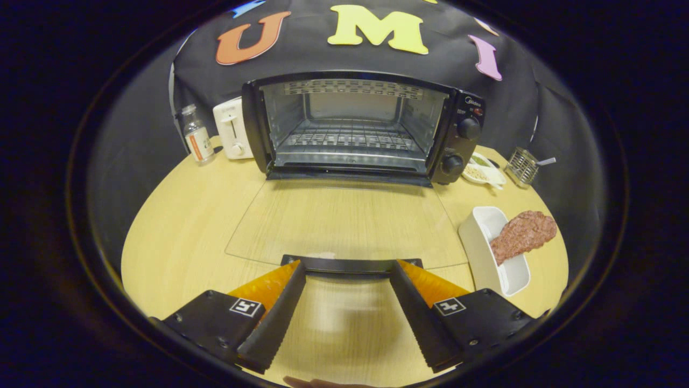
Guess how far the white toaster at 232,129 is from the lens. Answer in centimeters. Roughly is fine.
28 cm

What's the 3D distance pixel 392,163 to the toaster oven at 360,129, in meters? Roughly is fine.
0.17 m

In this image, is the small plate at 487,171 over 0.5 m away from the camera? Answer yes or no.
no

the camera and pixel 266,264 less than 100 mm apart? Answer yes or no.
no

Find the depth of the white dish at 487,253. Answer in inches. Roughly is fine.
6 in

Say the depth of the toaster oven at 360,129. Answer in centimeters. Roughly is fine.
38 cm

